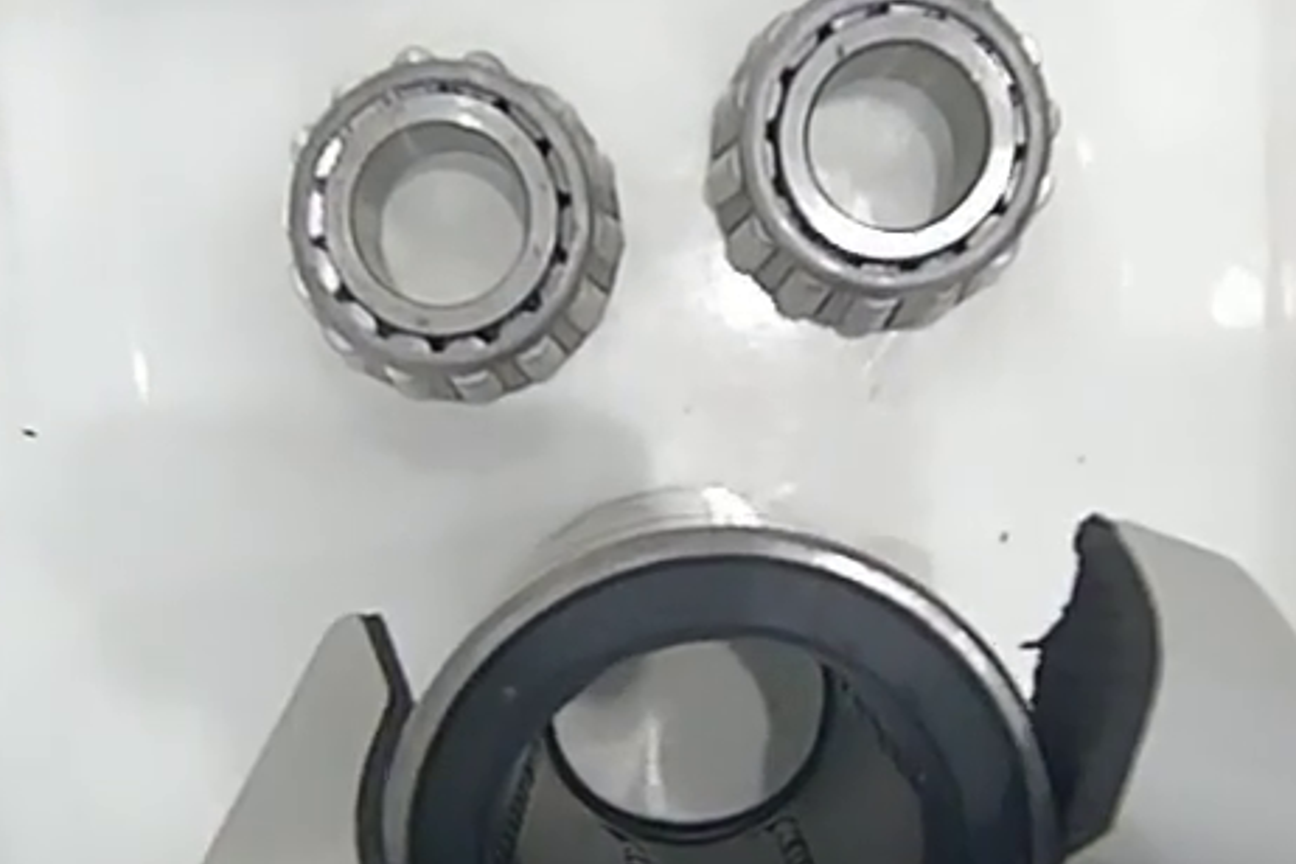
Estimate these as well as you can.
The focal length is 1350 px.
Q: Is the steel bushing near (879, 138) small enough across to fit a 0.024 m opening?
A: no
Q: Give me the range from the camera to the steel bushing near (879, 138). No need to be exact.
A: ~0.15 m
